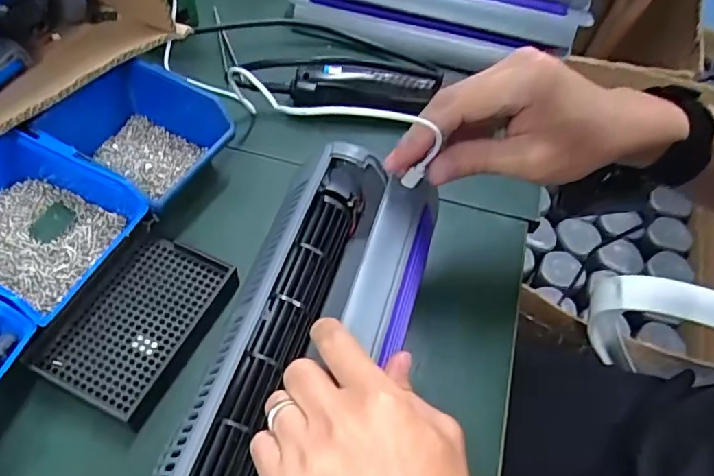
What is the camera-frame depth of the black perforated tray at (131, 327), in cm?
39.8
